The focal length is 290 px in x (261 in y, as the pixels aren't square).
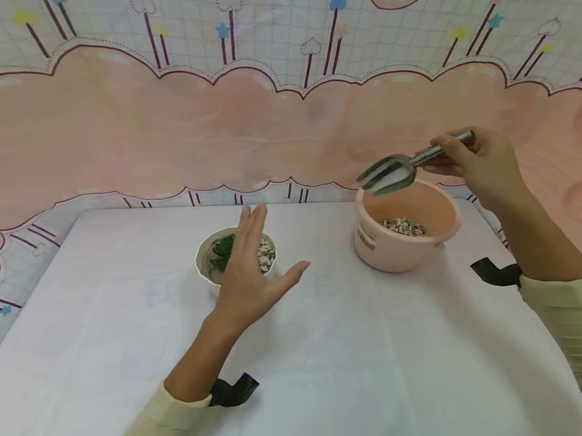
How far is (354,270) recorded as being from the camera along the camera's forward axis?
611 mm

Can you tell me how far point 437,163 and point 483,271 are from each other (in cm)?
18.1

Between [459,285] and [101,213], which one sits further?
[101,213]

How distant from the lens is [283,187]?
704 millimetres

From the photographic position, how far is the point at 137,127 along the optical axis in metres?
0.543

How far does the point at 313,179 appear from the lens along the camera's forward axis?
68.9 centimetres

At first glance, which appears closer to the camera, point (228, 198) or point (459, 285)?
point (459, 285)

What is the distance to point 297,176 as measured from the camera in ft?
2.223

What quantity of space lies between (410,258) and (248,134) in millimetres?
416

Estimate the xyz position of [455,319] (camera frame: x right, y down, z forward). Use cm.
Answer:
(30.8, 21.0, 53.1)

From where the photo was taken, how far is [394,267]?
0.578m

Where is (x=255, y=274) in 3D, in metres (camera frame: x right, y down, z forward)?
(-0.041, 0.074, 0.345)

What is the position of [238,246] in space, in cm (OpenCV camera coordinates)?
(-6.8, 4.1, 38.0)

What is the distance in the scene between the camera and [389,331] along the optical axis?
513 mm

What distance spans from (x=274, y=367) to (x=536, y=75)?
2.358ft

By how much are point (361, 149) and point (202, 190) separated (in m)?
0.381

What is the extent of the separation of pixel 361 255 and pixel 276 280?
0.312 meters

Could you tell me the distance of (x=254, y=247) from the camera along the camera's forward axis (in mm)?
367

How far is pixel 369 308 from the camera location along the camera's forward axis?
0.544 meters

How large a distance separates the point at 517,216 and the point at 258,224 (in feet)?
0.992
